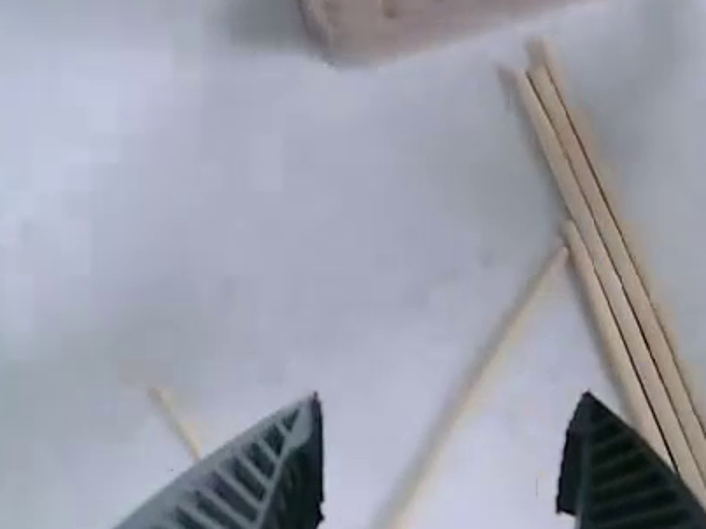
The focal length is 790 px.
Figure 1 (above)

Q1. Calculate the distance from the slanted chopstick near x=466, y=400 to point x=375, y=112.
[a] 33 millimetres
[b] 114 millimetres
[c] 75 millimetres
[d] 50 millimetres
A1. [b] 114 millimetres

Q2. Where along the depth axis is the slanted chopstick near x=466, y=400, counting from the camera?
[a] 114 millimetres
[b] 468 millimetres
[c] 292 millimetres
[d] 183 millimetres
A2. [c] 292 millimetres

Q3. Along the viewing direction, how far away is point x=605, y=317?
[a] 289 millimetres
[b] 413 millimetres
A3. [a] 289 millimetres

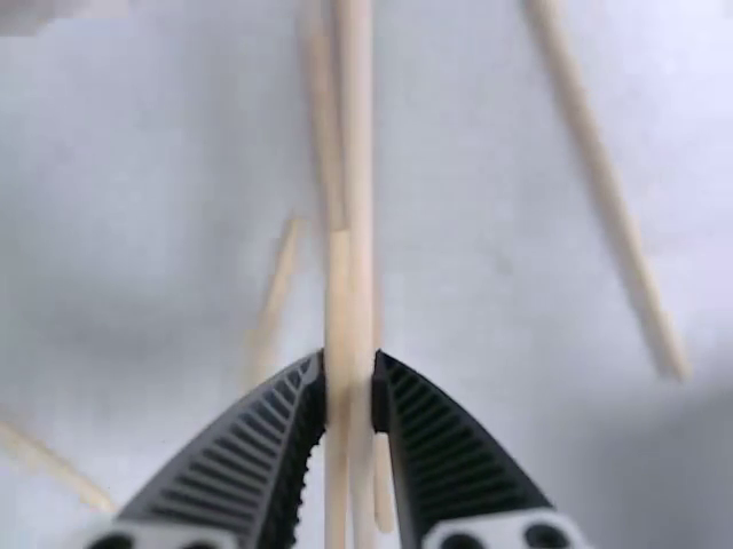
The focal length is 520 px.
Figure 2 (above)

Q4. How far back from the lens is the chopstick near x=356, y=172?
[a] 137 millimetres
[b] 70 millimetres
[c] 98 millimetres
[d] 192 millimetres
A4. [d] 192 millimetres

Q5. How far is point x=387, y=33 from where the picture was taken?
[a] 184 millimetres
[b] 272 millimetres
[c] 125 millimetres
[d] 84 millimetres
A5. [a] 184 millimetres

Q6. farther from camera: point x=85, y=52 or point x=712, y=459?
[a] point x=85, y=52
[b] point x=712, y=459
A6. [b] point x=712, y=459

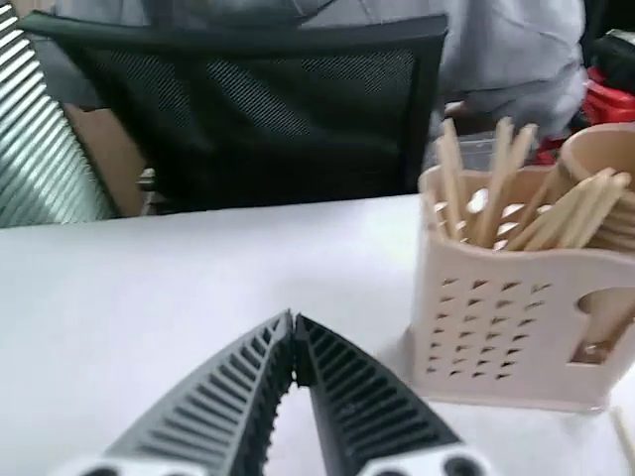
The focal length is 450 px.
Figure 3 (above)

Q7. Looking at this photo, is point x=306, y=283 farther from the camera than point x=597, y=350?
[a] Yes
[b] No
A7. [a] Yes

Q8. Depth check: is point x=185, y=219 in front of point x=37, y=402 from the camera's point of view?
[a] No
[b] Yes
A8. [a] No

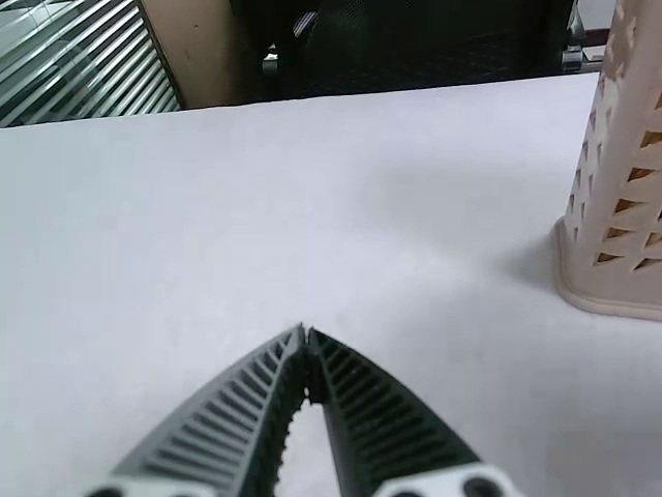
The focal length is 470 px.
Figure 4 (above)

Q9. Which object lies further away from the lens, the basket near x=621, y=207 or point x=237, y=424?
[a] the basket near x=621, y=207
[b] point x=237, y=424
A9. [a] the basket near x=621, y=207

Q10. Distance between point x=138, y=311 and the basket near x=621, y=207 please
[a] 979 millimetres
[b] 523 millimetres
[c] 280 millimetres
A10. [c] 280 millimetres

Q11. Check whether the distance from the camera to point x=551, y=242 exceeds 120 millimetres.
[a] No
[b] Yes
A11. [b] Yes

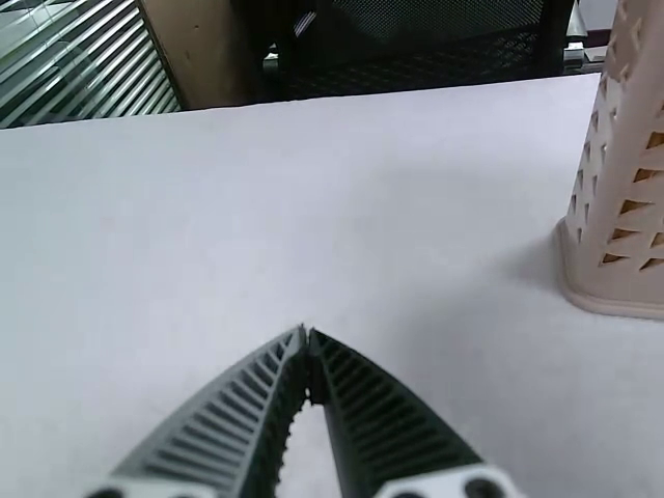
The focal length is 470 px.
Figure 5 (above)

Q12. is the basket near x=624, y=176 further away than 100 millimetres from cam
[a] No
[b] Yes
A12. [b] Yes

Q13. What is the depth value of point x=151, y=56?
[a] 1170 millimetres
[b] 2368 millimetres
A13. [a] 1170 millimetres

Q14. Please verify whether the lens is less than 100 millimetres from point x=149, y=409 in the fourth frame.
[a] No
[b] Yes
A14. [a] No

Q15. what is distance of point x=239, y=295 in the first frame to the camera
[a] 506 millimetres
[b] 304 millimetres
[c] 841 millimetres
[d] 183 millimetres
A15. [b] 304 millimetres

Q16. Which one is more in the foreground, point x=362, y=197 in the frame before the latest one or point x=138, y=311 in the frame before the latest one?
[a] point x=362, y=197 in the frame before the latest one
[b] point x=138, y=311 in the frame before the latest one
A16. [b] point x=138, y=311 in the frame before the latest one

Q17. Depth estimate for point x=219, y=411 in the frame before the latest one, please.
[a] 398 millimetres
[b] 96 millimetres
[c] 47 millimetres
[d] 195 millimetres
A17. [b] 96 millimetres

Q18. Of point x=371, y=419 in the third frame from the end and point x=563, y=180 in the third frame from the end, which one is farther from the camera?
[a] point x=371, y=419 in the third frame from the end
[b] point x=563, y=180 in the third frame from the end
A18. [b] point x=563, y=180 in the third frame from the end

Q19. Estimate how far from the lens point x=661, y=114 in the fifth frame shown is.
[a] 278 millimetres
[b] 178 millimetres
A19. [b] 178 millimetres

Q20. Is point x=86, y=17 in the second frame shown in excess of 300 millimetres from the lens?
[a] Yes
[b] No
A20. [b] No

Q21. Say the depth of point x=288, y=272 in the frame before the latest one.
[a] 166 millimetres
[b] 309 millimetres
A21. [b] 309 millimetres

